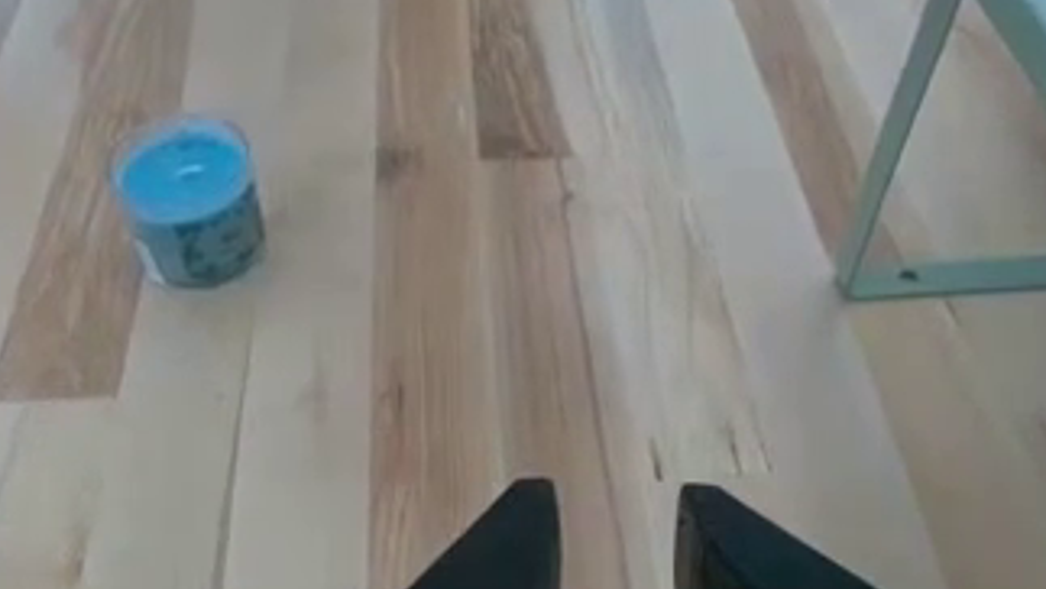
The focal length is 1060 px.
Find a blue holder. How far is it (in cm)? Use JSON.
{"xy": [182, 173], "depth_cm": 37.9}
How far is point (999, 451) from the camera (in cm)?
35.0
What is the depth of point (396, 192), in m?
0.427
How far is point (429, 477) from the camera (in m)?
0.340
